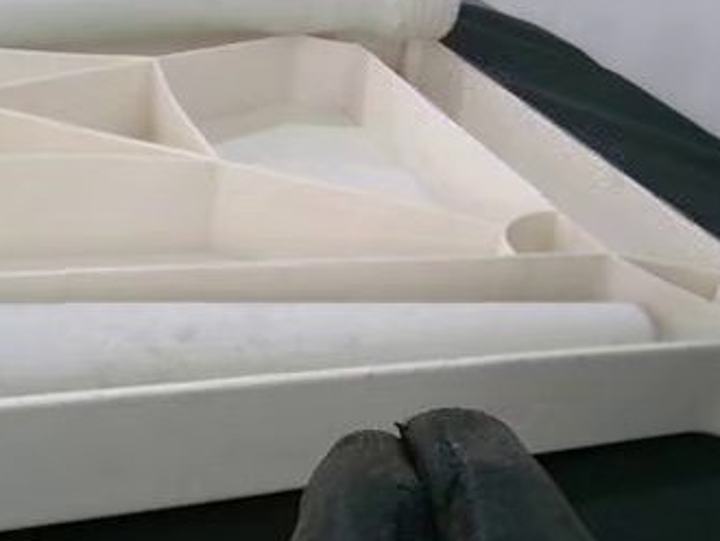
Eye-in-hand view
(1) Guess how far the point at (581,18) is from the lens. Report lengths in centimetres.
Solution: around 72.9 cm
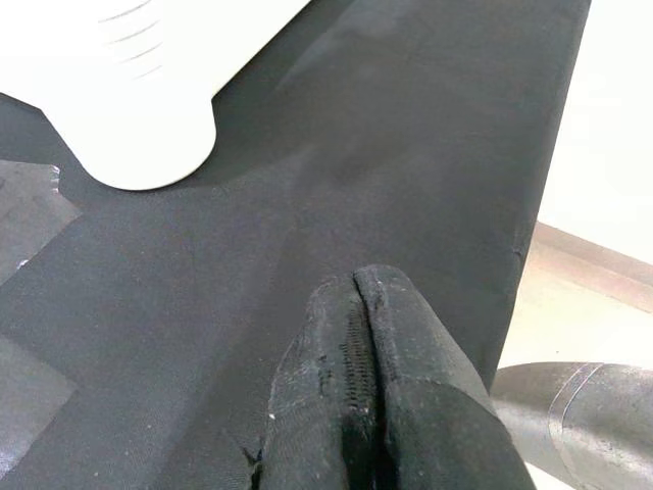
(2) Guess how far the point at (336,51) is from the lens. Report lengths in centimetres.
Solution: around 28.8 cm
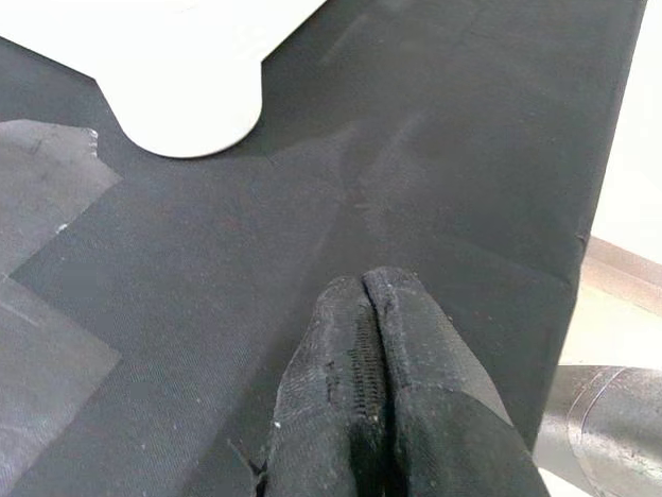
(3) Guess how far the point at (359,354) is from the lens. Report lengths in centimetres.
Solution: around 6.8 cm
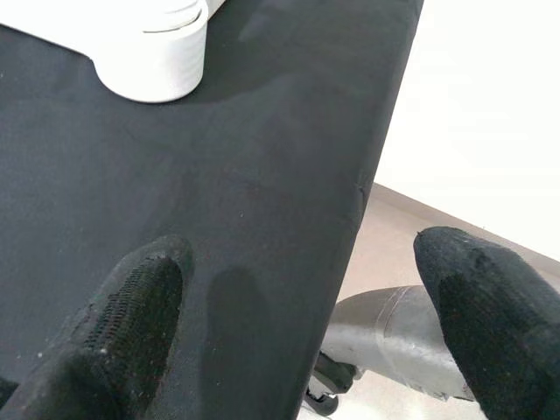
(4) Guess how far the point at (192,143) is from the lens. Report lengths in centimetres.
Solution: around 20.2 cm
